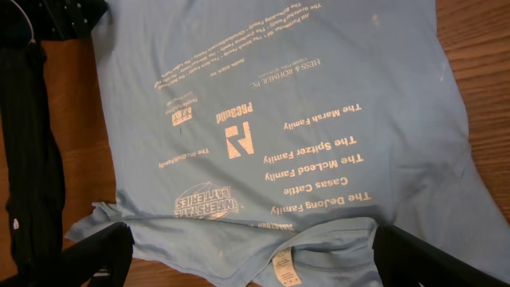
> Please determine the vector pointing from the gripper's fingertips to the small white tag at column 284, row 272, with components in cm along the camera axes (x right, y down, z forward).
(3.5, 11.0, 19.2)
